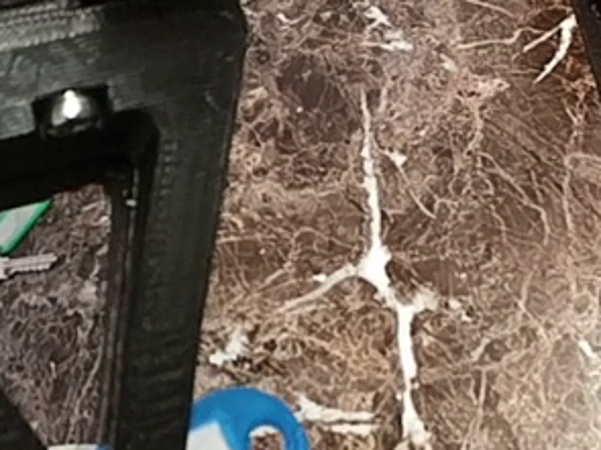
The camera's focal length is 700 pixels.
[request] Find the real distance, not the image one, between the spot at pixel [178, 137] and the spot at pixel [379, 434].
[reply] 19.4 cm
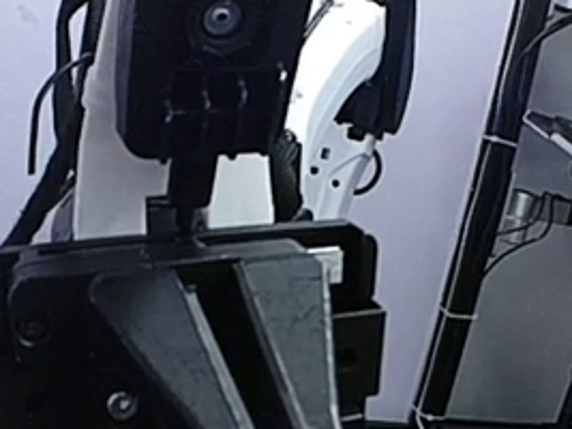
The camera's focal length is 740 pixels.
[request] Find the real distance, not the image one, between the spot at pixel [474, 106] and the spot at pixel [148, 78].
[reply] 69.4 cm
